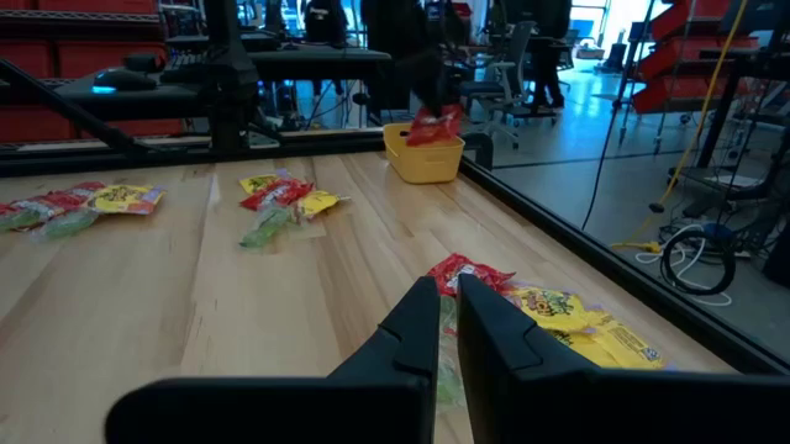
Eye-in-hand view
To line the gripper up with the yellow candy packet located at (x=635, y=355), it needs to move 16.2 cm to the right.
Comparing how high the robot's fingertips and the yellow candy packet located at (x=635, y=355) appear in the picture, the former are higher.
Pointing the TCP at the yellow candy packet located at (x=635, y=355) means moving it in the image down.
